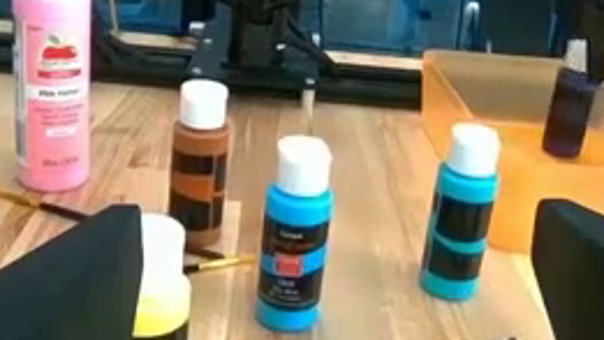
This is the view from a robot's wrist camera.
[request] I'd like the distance from the camera to point (121, 188).
[A] 106.9 centimeters
[B] 52.7 centimeters
[reply] B
[request] I'd like the distance from the camera to point (126, 193).
[A] 155.3 centimeters
[B] 52.1 centimeters
[C] 89.9 centimeters
[D] 268.1 centimeters
[reply] B
[request] I'd like the distance from the camera to point (214, 89).
[A] 43.6 centimeters
[B] 29.4 centimeters
[reply] A
[request] I'd like the distance from the camera to point (207, 290).
[A] 42.9 centimeters
[B] 23.5 centimeters
[reply] A
[request] I'd like the distance from the camera to point (241, 195).
[A] 83.4 centimeters
[B] 53.6 centimeters
[C] 129.6 centimeters
[reply] B
[request] I'd like the distance from the camera to point (230, 1).
[A] 38.2 centimeters
[B] 70.5 centimeters
[reply] B
[request] Range to point (600, 114)?
[A] 69.8 centimeters
[B] 36.5 centimeters
[C] 19.1 centimeters
[reply] A
